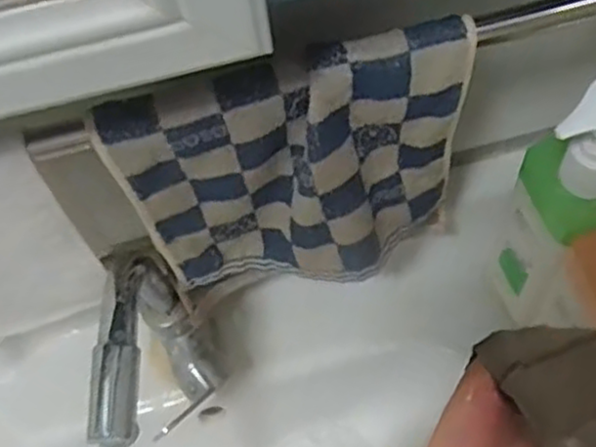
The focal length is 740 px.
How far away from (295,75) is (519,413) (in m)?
0.208

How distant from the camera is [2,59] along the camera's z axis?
0.274 metres

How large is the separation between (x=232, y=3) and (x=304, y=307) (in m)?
0.418

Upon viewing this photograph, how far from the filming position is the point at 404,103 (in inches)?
16.04

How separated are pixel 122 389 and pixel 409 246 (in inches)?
12.58

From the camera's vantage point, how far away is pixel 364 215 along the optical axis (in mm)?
484

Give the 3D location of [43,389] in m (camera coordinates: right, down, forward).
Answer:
(-0.239, 0.156, 0.697)

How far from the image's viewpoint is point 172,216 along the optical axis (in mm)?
467

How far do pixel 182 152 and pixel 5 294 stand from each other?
178mm

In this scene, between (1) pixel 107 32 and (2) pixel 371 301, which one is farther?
(2) pixel 371 301

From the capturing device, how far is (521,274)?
0.602 meters

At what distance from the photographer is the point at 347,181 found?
452 millimetres

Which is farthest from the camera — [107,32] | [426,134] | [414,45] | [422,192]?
[422,192]

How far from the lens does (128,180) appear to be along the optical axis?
0.413 m

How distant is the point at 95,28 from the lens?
0.272 meters

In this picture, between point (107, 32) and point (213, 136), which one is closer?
point (107, 32)

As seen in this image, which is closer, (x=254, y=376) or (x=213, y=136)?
(x=213, y=136)

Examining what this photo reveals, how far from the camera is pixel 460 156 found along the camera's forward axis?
2.097 feet

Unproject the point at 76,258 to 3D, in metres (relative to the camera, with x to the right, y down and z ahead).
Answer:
(-0.141, 0.022, 0.474)

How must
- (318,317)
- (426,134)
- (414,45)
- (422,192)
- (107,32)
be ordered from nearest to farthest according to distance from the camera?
1. (107,32)
2. (414,45)
3. (426,134)
4. (422,192)
5. (318,317)

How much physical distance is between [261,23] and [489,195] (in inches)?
16.33

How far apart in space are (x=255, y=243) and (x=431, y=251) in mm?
204

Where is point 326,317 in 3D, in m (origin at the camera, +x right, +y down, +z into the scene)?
(0.026, 0.085, 0.670)
